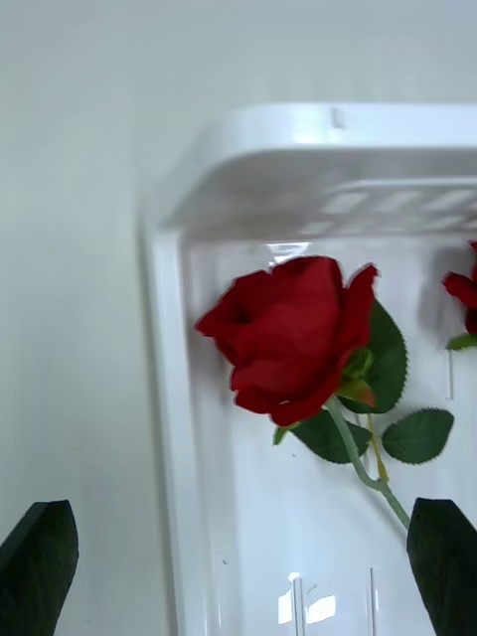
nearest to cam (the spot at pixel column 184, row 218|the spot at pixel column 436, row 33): spot at pixel column 184, row 218
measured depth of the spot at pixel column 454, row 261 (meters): 0.244
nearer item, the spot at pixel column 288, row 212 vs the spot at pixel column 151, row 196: spot at pixel column 288, row 212
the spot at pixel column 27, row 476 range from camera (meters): 0.226
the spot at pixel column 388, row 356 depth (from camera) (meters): 0.221
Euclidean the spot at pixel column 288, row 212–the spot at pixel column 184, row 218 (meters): 0.046
